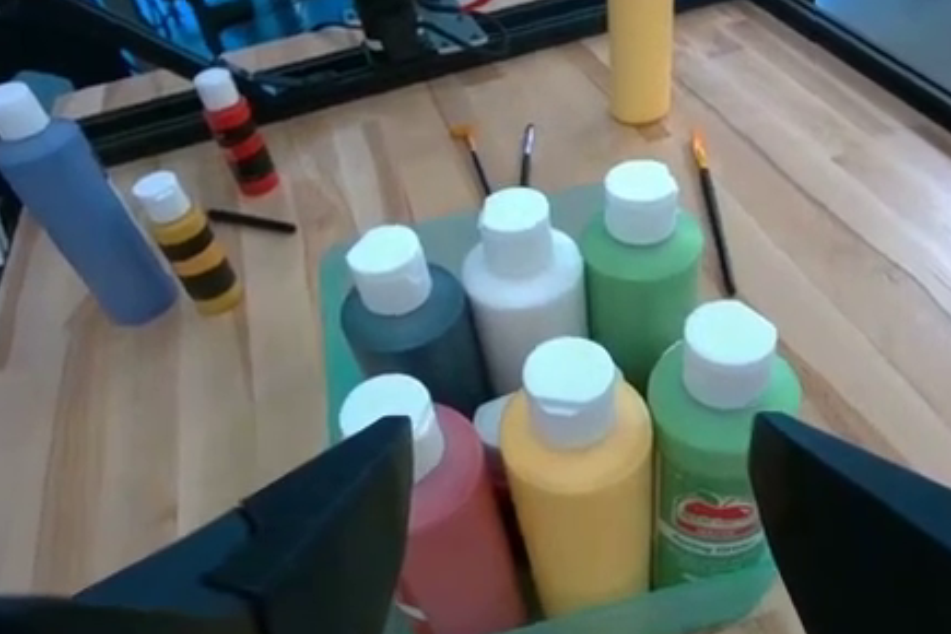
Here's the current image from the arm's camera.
The physical width of the white cap at <733, 335> comes out to 1.0 in.
Depth comparison of the white cap at <733, 335> and the red bottle at <460, 595>: the farther is the red bottle.
From the lens, the purple bottle at <42, 151> is about 15.7 in away.
